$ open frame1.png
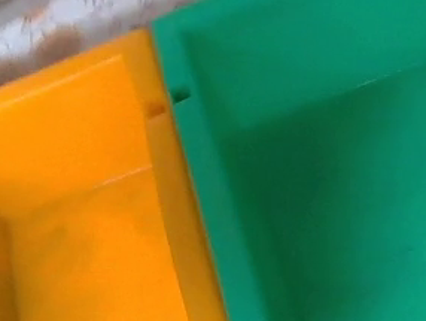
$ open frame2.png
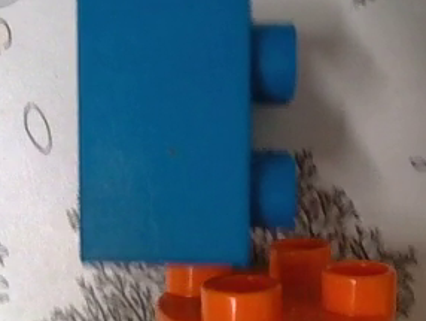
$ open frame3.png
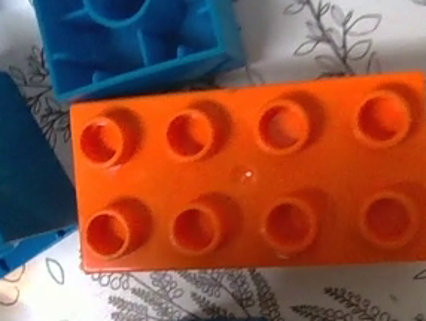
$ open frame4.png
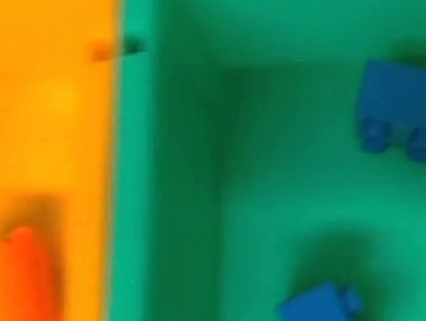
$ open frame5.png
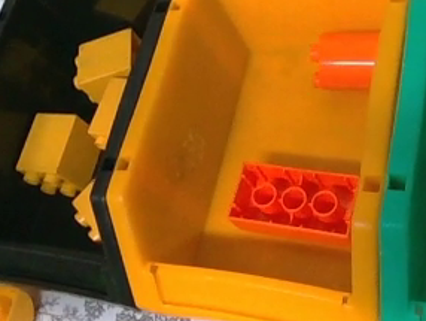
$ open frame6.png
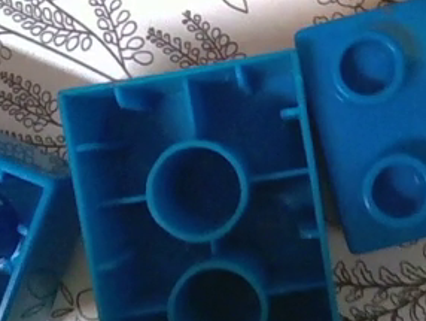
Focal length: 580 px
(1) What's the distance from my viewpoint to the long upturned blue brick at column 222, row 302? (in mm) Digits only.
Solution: 83
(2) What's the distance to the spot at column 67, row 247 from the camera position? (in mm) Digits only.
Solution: 99
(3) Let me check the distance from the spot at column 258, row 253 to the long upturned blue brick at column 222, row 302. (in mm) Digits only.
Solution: 9
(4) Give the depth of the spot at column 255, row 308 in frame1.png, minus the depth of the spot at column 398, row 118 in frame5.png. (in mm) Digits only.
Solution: -64
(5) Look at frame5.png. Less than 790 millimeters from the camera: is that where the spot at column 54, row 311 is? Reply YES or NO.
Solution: YES
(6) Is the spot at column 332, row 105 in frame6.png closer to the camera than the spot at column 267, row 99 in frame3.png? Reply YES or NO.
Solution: YES
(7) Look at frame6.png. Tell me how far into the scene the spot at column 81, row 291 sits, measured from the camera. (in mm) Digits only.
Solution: 103
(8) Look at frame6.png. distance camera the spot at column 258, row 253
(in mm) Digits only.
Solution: 83
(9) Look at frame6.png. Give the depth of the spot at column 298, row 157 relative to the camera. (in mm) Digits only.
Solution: 80
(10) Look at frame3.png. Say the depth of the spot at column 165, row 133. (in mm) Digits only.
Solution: 100
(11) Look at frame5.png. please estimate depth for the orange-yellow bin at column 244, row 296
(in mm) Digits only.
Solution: 257
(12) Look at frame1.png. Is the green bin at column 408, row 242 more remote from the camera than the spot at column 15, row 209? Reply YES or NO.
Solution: NO
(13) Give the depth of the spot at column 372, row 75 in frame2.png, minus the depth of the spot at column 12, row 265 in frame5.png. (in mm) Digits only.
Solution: -234
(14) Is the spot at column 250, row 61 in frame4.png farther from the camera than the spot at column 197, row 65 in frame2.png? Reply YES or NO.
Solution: YES
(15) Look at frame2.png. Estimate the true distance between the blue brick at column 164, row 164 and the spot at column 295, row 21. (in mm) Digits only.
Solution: 40
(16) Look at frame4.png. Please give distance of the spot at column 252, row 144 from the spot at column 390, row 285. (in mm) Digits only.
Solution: 72
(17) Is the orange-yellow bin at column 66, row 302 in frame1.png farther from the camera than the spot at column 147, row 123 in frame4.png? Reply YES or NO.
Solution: YES
